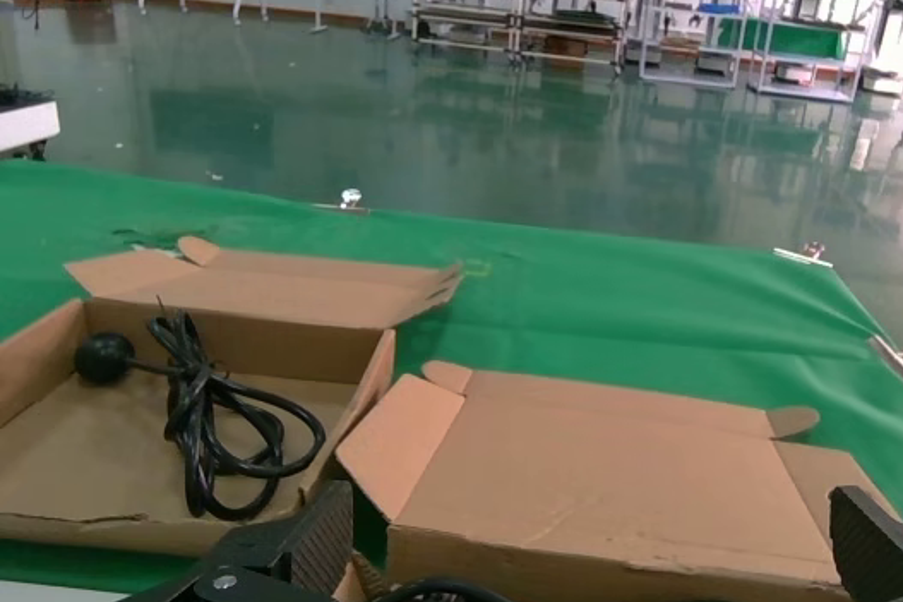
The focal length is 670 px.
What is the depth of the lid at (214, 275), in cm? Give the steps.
Actual size ~ 30.9 cm
Edge pixels: (81, 261), (444, 301)
Apparent size = sqrt((444 - 81)**2 + (301 - 261)**2) = 365 px
Distance = focal length * actual size / apparent size = 670 * 30.9 / 365 = 56.7 cm
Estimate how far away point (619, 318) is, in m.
0.67
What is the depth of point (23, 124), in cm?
261.3
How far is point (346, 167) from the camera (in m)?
3.53
